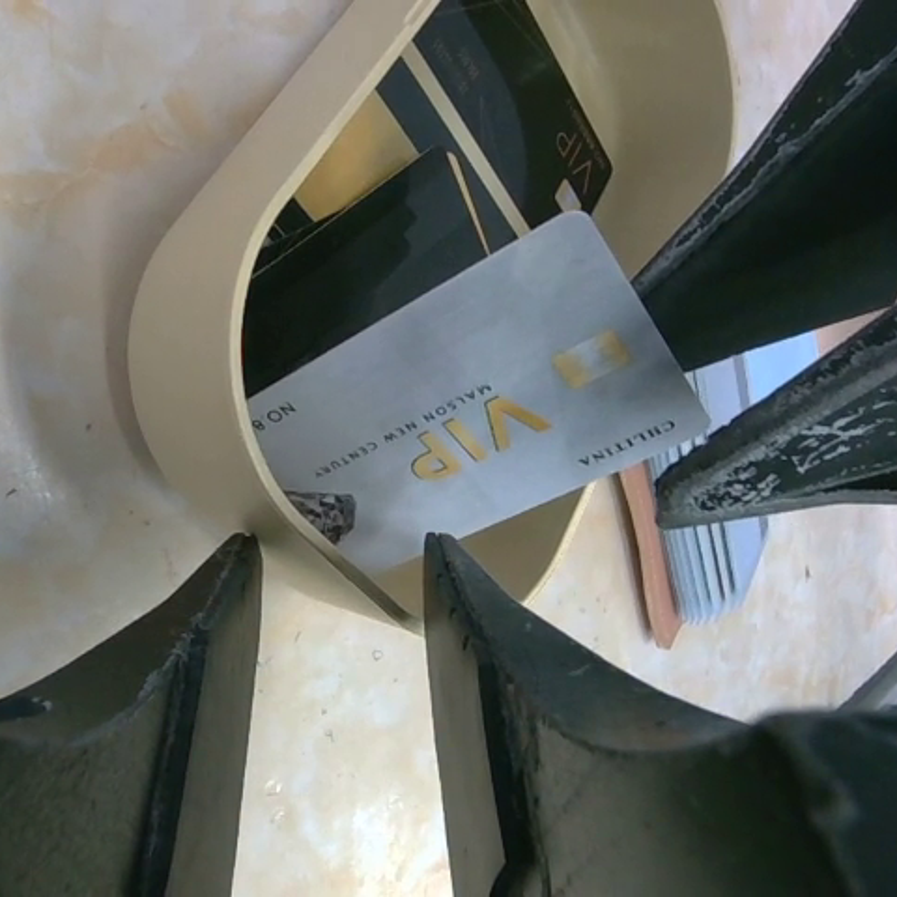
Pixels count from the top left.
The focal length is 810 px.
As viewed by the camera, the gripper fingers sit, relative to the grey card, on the left.
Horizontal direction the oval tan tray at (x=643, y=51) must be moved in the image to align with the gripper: left.
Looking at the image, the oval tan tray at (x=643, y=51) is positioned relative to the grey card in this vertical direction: up.
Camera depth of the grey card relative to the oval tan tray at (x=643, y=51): closer.
